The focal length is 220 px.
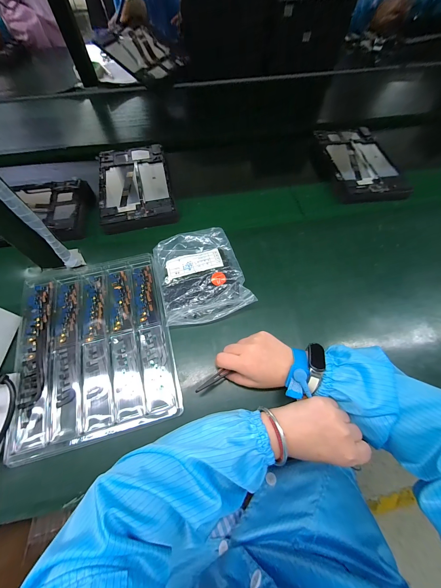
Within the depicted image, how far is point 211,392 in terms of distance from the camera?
0.324m

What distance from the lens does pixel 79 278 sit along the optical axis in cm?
40.1

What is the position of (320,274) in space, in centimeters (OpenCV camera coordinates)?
(18.4, -3.6, 41.1)

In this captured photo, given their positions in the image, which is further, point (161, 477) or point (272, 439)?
point (272, 439)

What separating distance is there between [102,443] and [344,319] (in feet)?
1.321

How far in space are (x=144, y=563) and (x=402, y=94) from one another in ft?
7.117

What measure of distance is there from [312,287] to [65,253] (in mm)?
433

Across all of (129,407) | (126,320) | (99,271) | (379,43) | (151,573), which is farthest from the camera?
(379,43)

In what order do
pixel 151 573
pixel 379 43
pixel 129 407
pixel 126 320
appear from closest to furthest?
pixel 151 573
pixel 129 407
pixel 126 320
pixel 379 43

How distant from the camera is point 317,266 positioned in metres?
0.419

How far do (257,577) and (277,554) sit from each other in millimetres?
35

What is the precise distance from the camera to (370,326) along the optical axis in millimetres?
375

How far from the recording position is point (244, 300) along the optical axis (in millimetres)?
359

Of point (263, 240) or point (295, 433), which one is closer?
point (295, 433)

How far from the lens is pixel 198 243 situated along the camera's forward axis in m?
0.411

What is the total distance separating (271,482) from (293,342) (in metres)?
0.284

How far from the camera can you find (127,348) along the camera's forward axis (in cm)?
34.4

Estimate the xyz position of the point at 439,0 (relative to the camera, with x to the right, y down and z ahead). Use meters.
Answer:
(0.991, -1.332, 1.016)

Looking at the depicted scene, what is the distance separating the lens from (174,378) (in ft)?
1.044

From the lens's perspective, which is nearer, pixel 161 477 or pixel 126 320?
pixel 161 477

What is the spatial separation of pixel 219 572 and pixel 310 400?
0.266 metres

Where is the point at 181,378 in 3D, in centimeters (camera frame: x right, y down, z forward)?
(-5.7, 12.4, 32.9)

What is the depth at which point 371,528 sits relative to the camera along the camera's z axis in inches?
14.84
